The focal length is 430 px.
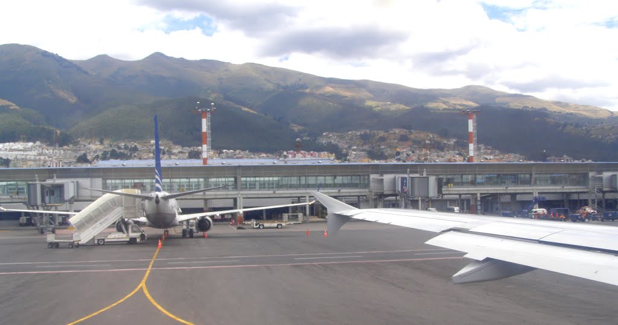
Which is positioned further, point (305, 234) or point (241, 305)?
point (305, 234)

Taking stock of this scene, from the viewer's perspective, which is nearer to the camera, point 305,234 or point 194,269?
point 194,269

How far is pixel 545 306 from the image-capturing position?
13398 millimetres

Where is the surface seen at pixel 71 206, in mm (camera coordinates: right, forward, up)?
(-27348, 49781, -5073)

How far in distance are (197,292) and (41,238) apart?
30.6 meters

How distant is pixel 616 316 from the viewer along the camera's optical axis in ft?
40.1

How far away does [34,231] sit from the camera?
46.6 m

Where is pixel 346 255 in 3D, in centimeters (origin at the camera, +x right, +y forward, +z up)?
(214, 2497, -537)

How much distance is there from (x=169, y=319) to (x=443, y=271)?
12.1 m

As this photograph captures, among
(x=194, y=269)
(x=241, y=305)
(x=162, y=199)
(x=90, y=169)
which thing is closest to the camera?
(x=241, y=305)

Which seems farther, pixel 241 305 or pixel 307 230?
pixel 307 230

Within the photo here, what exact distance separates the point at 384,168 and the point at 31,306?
4701 centimetres

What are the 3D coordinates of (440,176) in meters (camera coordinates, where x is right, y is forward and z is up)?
(17.30, 56.72, -1.82)

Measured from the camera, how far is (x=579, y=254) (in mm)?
7414

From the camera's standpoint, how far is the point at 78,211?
5359cm

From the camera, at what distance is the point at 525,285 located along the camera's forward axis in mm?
16266

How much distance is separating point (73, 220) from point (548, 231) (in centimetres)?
3221

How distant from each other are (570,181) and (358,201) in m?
29.8

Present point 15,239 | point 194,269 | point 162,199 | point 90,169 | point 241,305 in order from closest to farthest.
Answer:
1. point 241,305
2. point 194,269
3. point 162,199
4. point 15,239
5. point 90,169

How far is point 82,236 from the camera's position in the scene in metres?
32.0

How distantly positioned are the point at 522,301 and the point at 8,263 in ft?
85.2

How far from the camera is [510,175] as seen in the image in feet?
192

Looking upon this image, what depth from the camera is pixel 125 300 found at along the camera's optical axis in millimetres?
14977
